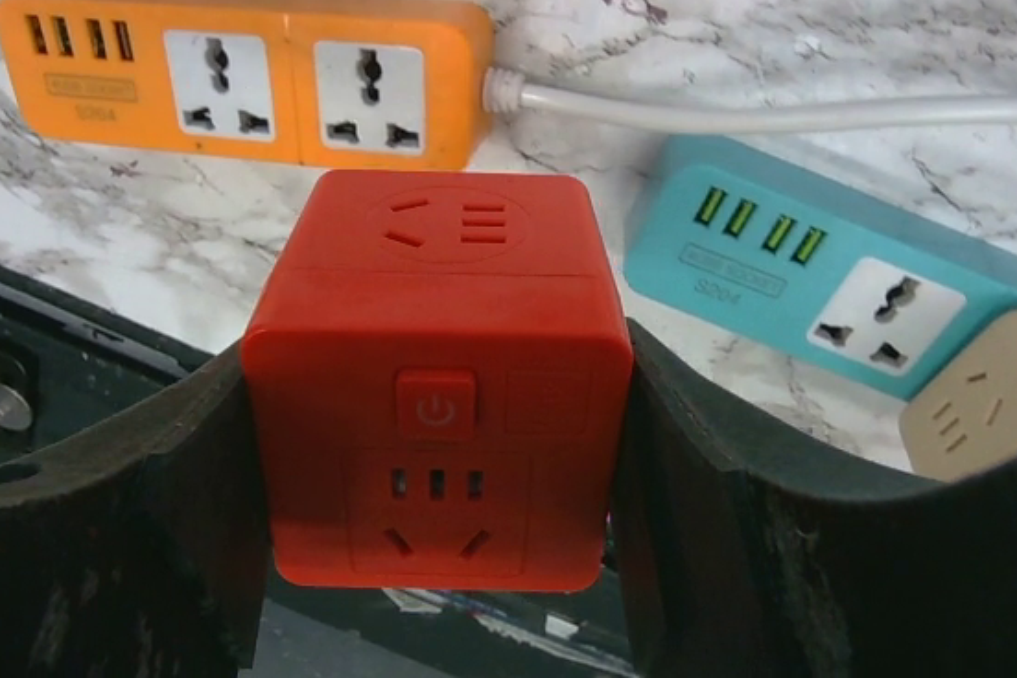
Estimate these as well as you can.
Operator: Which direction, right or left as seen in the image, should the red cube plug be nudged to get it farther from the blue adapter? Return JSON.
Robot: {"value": "left"}
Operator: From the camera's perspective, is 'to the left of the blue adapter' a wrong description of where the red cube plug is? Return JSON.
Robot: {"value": "no"}
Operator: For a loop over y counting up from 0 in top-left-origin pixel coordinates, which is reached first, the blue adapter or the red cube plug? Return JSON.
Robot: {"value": "the blue adapter"}
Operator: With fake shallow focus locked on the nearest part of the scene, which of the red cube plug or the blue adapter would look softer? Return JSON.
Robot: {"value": "the blue adapter"}
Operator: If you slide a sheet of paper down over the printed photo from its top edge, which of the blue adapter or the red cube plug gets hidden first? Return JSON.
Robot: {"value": "the blue adapter"}
